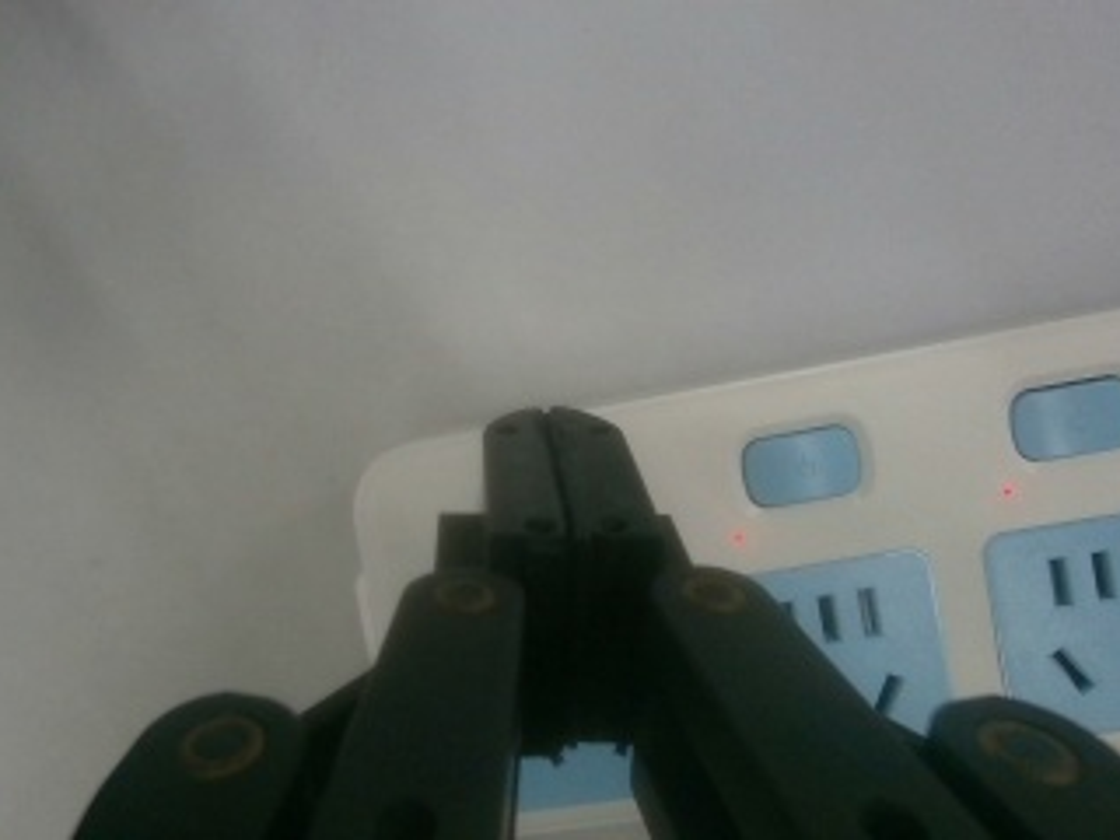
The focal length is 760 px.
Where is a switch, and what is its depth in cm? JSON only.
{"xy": [803, 463], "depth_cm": 12.1}
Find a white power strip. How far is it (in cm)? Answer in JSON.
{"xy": [950, 491], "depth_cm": 11.9}
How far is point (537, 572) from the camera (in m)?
0.079
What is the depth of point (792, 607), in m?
0.122
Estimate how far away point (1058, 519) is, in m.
0.118
